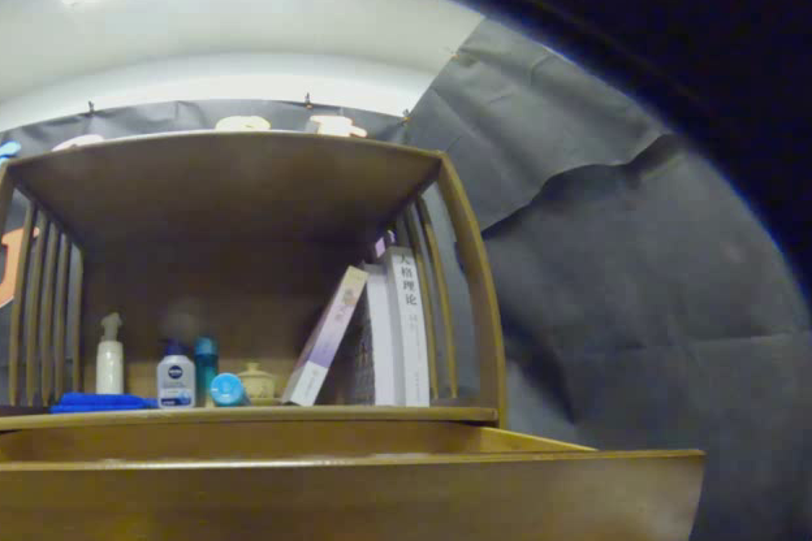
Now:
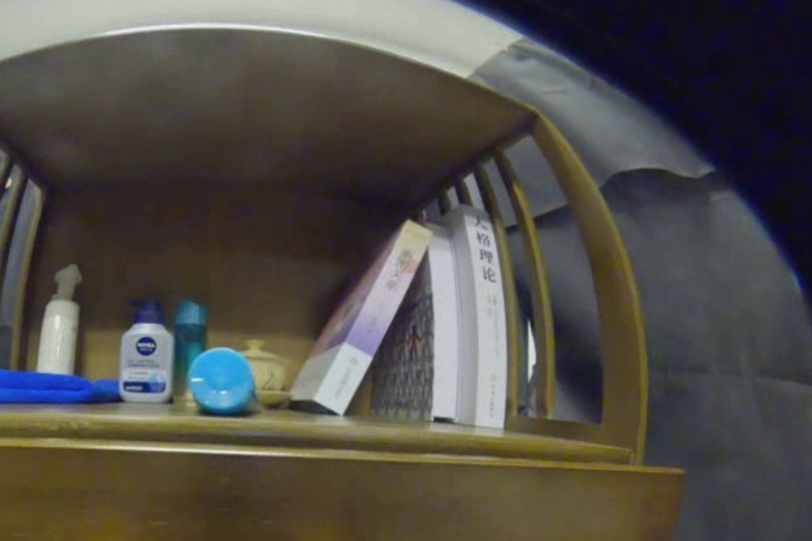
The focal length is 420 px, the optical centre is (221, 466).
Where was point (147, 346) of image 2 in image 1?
[176, 372]
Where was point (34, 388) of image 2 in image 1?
[104, 404]
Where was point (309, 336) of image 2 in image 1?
[291, 356]
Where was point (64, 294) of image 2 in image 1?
[110, 335]
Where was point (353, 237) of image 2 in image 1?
[318, 277]
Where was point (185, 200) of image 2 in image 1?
[191, 257]
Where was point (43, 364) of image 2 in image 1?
[101, 389]
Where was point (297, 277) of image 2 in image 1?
[281, 311]
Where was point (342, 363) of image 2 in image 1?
[307, 375]
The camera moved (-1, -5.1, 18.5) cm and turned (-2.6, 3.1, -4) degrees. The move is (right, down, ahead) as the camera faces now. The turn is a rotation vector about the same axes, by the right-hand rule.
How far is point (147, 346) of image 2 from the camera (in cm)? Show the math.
In image 1: (176, 372)
Lens distortion: too large to triangulate
Depth by eye: about 45.6 cm
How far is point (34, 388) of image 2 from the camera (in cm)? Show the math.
In image 1: (104, 404)
Lens distortion: too large to triangulate
Depth by eye: about 36.1 cm
